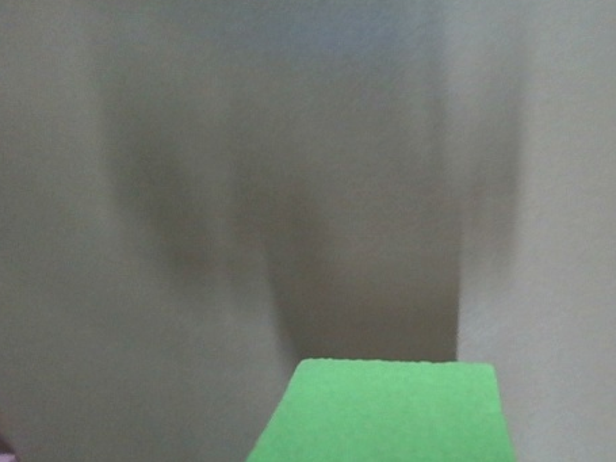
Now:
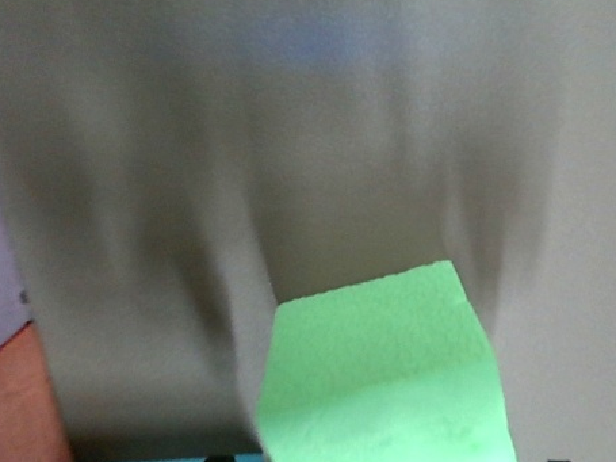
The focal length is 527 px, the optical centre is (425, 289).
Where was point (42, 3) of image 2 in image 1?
[63, 397]
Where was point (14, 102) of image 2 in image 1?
[43, 449]
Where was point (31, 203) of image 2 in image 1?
out of view
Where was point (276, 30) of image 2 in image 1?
[209, 400]
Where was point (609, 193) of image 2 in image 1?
out of view
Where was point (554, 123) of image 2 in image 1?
hidden
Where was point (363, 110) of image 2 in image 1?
hidden
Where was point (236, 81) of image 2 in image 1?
[184, 430]
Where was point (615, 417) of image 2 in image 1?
out of view
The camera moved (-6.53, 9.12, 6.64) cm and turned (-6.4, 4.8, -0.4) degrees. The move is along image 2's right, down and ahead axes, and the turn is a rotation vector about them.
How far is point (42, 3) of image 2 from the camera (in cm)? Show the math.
In image 1: (63, 397)
Lens distortion: small
Without the rotation = (63, 397) rotated by (6.4, -4.8, 0.4) degrees = (0, 339)
Parallax in y = 339 − 3 = 336 px
Pixels from centre = 339 − 289 = 50 px
Depth = (focal length × move down − pixels from centre × move ahead) / parallax = (527 × 9.12 − 50 × 6.64) / 336 = (4806.24 − 332) / 336 = 4474.24 / 336 = 13.3 cm
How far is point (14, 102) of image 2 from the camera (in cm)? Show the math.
In image 1: (43, 449)
Lens distortion: small
Without the rotation = (43, 449) rotated by (6.4, -4.8, 0.4) degrees = (-18, 392)
Parallax in y = 392 − 102 = 290 px
Pixels from centre = 392 − 289 = 103 px
Depth = (focal length × move down − pixels from centre × move ahead) / parallax = (527 × 9.12 − 103 × 6.64) / 290 = (4806.24 − 683.92) / 290 = 4122.32 / 290 = 14.2 cm
